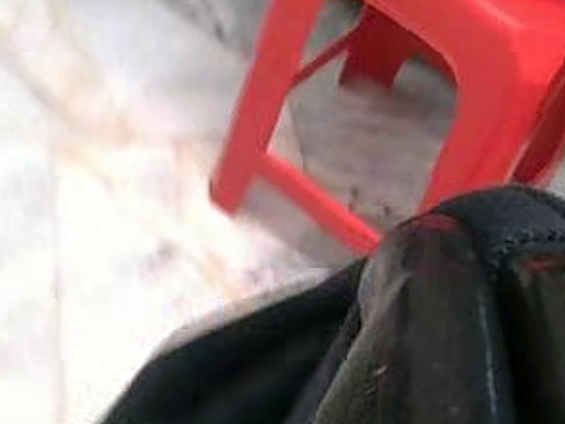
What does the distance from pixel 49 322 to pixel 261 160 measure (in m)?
0.297

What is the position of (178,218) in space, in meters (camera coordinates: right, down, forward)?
(-0.127, 0.010, 1.001)

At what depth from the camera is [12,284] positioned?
0.919 metres

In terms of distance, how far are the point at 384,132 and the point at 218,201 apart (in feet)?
0.921

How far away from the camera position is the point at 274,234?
1008 millimetres

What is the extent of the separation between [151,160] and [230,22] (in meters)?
0.299

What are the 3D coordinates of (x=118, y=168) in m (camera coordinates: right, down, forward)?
(-0.205, -0.054, 1.032)

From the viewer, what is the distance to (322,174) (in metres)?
1.072

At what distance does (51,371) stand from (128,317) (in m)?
0.101

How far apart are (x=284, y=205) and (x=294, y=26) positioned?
1.040 feet

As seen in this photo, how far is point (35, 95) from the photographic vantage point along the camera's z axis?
1077 mm

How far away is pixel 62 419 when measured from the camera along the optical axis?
33.14 inches

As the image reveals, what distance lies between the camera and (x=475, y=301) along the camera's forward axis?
6.8 centimetres

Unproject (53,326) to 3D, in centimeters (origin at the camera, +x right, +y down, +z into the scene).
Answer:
(-25.2, 12.9, 89.8)

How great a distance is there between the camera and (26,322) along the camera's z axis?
89.6 centimetres

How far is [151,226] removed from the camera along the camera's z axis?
38.91 inches

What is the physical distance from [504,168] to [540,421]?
0.664 metres

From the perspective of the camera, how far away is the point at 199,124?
1095mm
